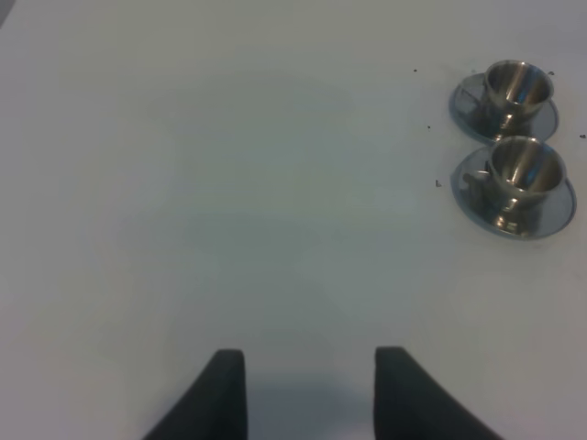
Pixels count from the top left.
Prompt: If I'm looking through this camera, how far away is the point at (515, 282)?
Response: 38.1 centimeters

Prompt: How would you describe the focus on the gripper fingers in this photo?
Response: The gripper fingers look soft and blurry.

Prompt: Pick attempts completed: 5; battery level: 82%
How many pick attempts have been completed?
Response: 5 pick attempts have been completed.

Prompt: Camera distance of the teacups @ (517, 84)?
Response: 45.6 centimeters

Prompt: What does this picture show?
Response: Two shiny metal cups on matching saucers sit at the right side of a pale, mostly empty surface, with two dark gripper fingers at the bottom edge.

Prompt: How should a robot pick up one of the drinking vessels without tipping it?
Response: Grip it gently by the handle or rim and lift it straight up while keeping it level.

